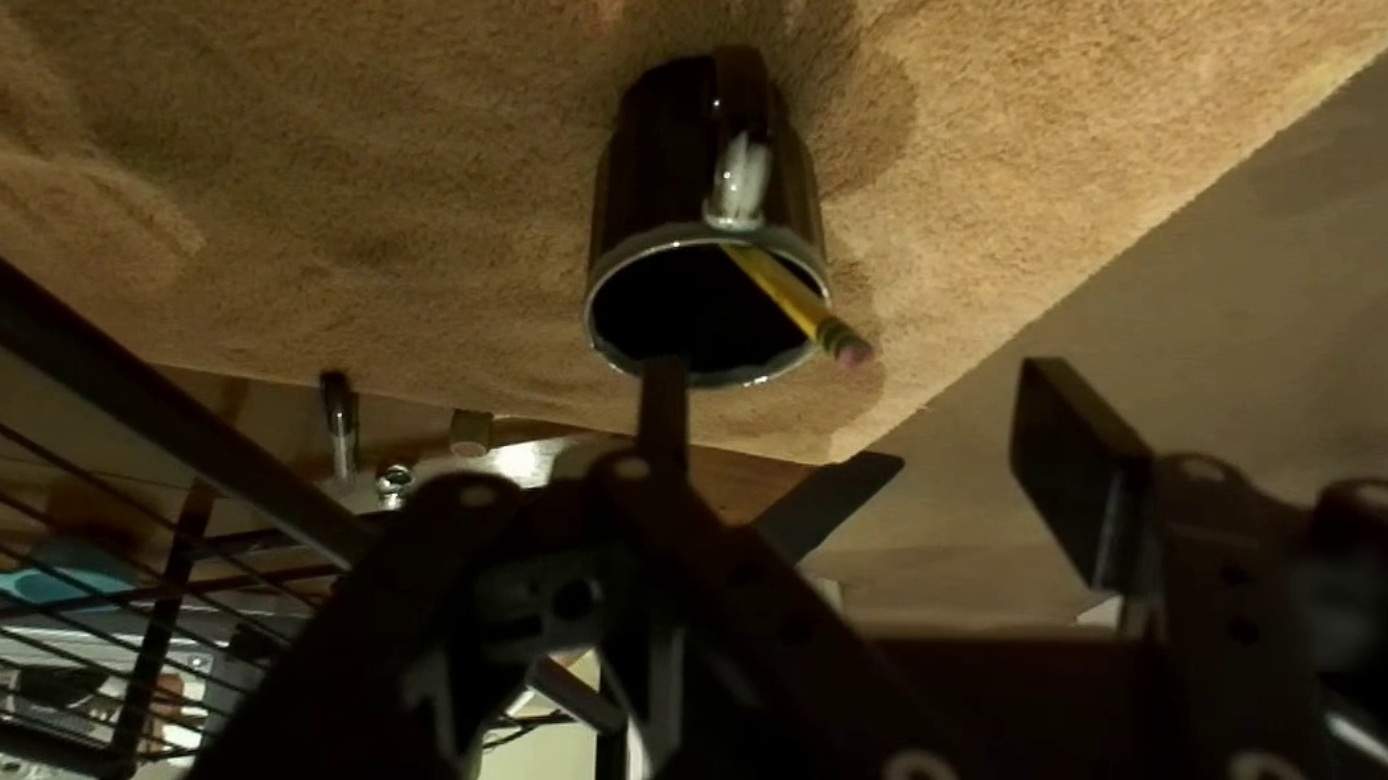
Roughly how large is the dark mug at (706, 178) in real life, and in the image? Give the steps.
Real span ≈ 10.4 cm
Endpoints: (706, 56), (706, 387)
Span in the image = 387 − 56 = 331 px
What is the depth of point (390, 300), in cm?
40.6
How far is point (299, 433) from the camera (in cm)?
50.7
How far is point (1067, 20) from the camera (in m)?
0.299
